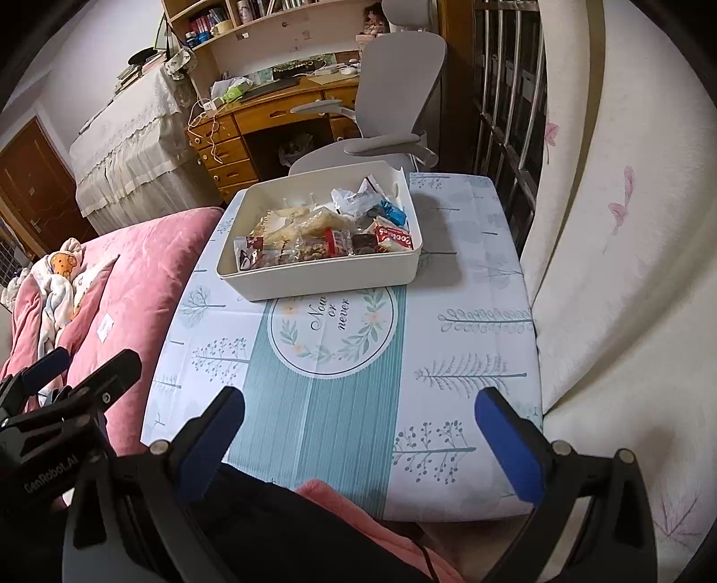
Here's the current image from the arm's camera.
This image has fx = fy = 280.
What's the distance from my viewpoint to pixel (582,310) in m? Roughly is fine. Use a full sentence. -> The distance from the camera to pixel (582,310) is 0.21 m.
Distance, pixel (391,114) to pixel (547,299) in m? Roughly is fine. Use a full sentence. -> A straight line from pixel (391,114) to pixel (547,299) would be 0.83 m long.
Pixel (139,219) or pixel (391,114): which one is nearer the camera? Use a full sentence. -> Of pixel (139,219) and pixel (391,114), the one in front from the camera's view is pixel (391,114).
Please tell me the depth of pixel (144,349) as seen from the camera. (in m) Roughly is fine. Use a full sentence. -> Pixel (144,349) has a depth from the camera of 0.62 m.
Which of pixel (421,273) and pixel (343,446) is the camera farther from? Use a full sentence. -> Comparing pixel (343,446) and pixel (421,273), the more distant object is pixel (421,273).
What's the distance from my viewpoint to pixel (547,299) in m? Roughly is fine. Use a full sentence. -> From the viewpoint of this photo, pixel (547,299) is 0.32 m away.
